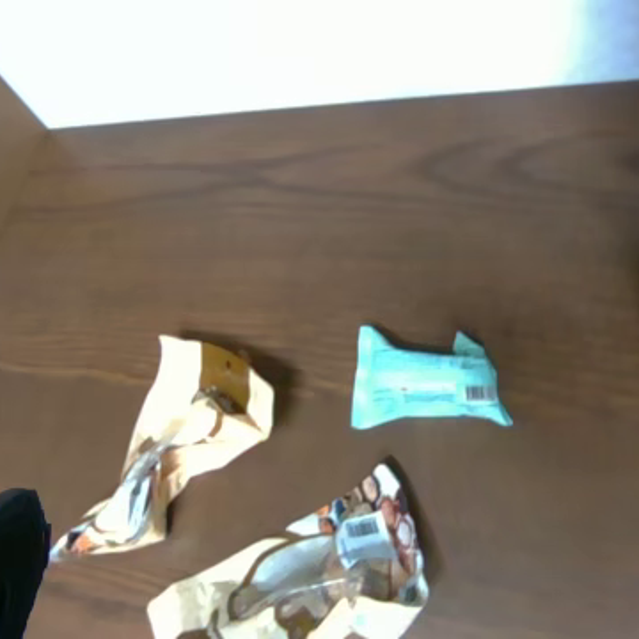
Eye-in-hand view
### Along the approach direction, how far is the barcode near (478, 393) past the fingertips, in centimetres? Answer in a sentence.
The remaining forward travel before the fingers are even with the barcode near (478, 393) is 30.0 cm.

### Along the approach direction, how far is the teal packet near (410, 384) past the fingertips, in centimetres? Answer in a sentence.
The remaining forward travel before the fingers are even with the teal packet near (410, 384) is 31.4 cm.

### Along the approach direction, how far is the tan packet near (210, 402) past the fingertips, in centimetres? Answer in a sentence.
The remaining forward travel before the fingers are even with the tan packet near (210, 402) is 33.2 cm.

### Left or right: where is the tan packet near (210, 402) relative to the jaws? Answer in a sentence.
With respect to the fingers, the tan packet near (210, 402) is located on the left.

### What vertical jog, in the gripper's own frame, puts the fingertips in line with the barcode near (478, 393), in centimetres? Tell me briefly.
Move the gripper 17.1 cm down.

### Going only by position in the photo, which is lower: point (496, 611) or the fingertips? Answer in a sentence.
Point (496, 611) is lower in the photo.

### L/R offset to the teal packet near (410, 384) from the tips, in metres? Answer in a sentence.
To be in line with the teal packet near (410, 384), the fingertips should slide 0.072 m to the right.

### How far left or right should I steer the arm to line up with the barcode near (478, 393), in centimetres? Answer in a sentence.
The left/right displacement of the barcode near (478, 393) relative to the tool tip is 12.2 cm to the right.

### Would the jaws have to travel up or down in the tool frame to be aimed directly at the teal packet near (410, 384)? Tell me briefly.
It's down.

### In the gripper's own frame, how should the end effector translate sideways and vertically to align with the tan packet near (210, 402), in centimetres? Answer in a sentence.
Move the gripper 9.1 cm to the left and 20.2 cm down.

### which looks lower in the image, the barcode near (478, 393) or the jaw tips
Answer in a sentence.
In the image, the jaw tips appear lower than the barcode near (478, 393).

